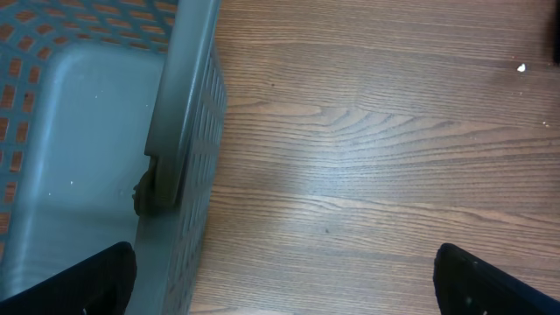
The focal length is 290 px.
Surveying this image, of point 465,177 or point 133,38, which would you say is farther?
point 465,177

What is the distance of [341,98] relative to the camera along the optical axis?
398 millimetres

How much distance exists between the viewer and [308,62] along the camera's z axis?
1.309 feet

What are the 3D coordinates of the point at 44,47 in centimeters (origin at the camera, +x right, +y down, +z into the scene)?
(-29.6, -13.8, 35.0)

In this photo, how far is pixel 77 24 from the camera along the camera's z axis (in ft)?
1.064

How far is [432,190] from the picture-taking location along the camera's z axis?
0.397 meters

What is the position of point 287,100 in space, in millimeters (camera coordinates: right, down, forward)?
(8, -81, 397)

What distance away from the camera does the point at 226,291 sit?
0.388 meters

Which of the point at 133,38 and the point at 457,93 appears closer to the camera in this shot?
the point at 133,38

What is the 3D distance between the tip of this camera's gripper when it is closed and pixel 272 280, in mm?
324

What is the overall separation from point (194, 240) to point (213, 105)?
0.143 meters

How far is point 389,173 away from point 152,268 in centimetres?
33.1

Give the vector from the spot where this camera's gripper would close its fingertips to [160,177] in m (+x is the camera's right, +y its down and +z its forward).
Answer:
(-0.063, -0.024, 0.055)

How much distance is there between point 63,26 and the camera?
1.081ft

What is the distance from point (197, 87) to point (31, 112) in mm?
347

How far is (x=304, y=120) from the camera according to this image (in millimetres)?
396

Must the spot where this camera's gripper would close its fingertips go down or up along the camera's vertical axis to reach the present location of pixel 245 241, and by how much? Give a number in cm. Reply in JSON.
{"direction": "down", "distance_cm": 8.0}

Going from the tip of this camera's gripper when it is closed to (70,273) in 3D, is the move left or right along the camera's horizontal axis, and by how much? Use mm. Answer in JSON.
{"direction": "left", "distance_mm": 52}

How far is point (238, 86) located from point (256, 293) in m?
0.288

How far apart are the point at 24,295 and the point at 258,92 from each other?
357mm

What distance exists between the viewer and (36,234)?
377mm

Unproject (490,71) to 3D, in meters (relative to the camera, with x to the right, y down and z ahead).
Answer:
(0.299, -0.125, 0.403)

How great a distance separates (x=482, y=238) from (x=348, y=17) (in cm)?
36.5

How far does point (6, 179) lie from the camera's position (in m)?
0.343
